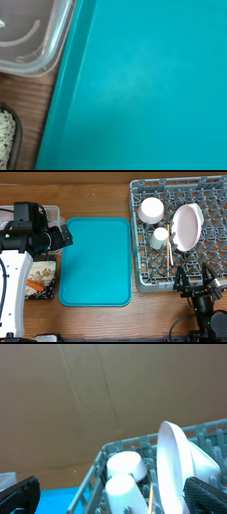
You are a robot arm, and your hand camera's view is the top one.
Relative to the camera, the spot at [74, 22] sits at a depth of 0.28 m.
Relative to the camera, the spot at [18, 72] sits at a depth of 0.19 m.
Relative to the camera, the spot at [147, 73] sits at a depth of 0.30 m.
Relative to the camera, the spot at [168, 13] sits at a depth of 0.31 m.
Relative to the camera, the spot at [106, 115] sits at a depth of 0.30 m.
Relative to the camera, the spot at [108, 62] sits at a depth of 0.30 m.
